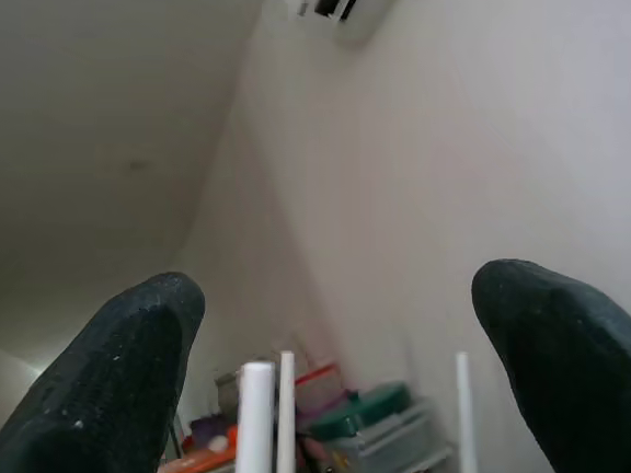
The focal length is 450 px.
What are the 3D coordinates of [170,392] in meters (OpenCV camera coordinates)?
(-0.025, 0.027, 0.077)

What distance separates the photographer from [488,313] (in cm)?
9.5

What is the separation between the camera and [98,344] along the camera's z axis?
0.228 feet

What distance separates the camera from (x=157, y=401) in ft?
0.238

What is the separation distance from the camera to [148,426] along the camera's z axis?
0.069m

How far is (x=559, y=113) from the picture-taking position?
0.846m

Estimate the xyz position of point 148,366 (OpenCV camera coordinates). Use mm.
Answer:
(-27, 21, 72)

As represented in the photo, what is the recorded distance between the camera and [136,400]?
0.068 meters

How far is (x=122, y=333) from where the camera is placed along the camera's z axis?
0.070m

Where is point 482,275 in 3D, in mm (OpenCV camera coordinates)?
(40, 9, 105)

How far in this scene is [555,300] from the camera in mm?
74

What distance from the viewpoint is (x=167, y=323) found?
0.078 m

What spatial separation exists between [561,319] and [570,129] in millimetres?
909
